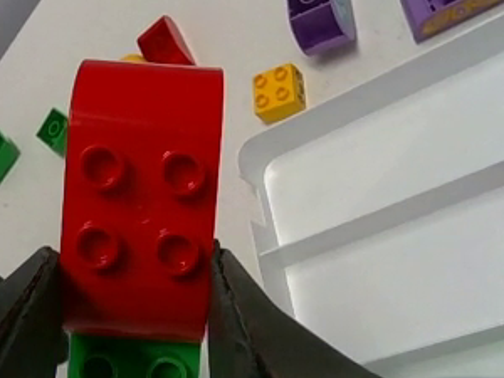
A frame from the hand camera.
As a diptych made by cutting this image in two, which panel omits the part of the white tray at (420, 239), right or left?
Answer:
left
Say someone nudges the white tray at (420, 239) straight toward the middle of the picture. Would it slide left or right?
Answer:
left
